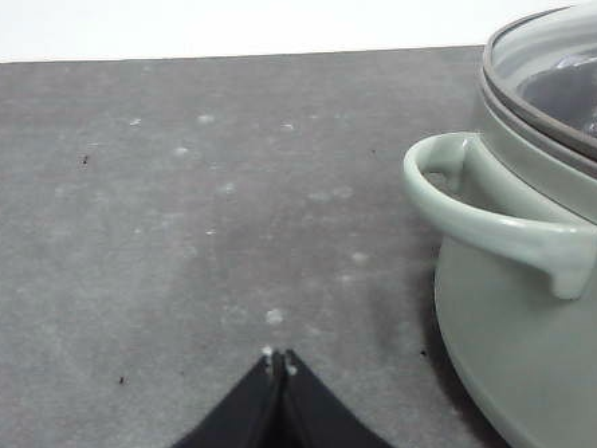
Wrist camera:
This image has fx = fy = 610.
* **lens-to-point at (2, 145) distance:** 20.6 inches.
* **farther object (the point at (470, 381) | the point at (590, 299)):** The point at (470, 381).
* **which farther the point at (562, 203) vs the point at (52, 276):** The point at (52, 276).
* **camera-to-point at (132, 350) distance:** 12.0 inches.
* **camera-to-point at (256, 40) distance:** 29.0 inches.
